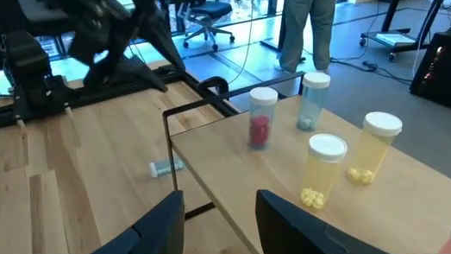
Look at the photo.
If you slide a sheet of paper up over the printed photo from its bottom edge, which of the white-capped blue bottle at (x=316, y=82) or the yellow bottle at (x=383, y=125) gets hidden first?
A: the yellow bottle
B: the white-capped blue bottle
A

If the photo were flipped horizontally, which side would the yellow bottle at (x=383, y=125) be on, right or left?
A: left
B: right
A

